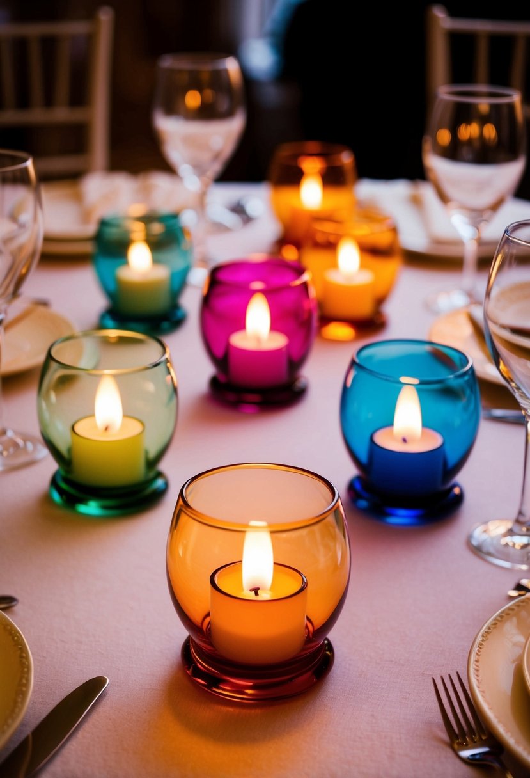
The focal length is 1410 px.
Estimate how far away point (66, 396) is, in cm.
72.6
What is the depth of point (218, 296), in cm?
83.8
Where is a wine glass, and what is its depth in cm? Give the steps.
Location: (199, 126)
Edges: (197, 53), (197, 278)
Apparent span = 278 - 53 = 225 px
True span ≈ 17.3 cm
Depth = focal length × true span / apparent span = 1410 × 17.3 / 225 = 108.4 cm
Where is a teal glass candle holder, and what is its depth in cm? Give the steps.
Location: (107, 418)
Edges: (104, 515), (109, 330)
Apparent span = √((109 - 104)² + (515 - 330)²) = 185 px
True span ≈ 9.6 cm
Depth = focal length × true span / apparent span = 1410 × 9.6 / 185 = 73.2 cm
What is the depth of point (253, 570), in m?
0.606
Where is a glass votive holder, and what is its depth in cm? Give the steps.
Location: (257, 577)
Edges: (255, 701), (259, 463)
Apparent span = √((259 - 255)² + (701 - 463)²) = 238 px
True span ≈ 10.3 cm
Depth = focal length × true span / apparent span = 1410 × 10.3 / 238 = 61.0 cm
